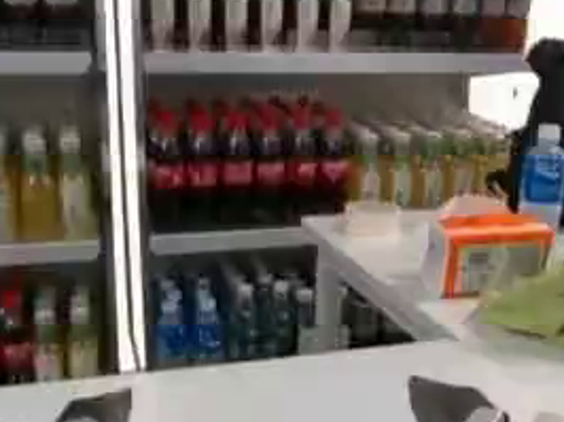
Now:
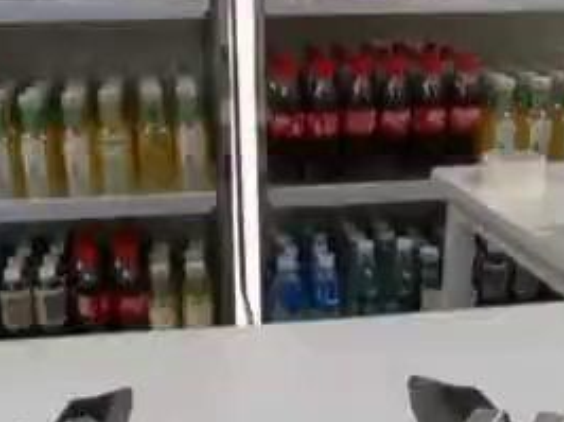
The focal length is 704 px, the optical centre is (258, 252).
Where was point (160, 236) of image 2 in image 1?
[43, 283]
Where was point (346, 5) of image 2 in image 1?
[222, 64]
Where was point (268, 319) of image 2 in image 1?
[153, 363]
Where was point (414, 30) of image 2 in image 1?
[285, 89]
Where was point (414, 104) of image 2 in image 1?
[287, 157]
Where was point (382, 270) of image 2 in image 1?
[261, 312]
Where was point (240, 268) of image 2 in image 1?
[124, 314]
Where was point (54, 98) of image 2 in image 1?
out of view
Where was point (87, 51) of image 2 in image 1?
out of view
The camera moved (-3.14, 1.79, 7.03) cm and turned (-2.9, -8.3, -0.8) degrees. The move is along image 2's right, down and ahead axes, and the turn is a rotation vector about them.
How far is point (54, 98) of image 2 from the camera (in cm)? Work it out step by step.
Same point in image 1: out of view, so can't triangulate
Estimated depth ≈ 134.7 cm
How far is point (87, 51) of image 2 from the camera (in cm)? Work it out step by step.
Same point in image 1: out of view, so can't triangulate
Estimated depth ≈ 159.3 cm
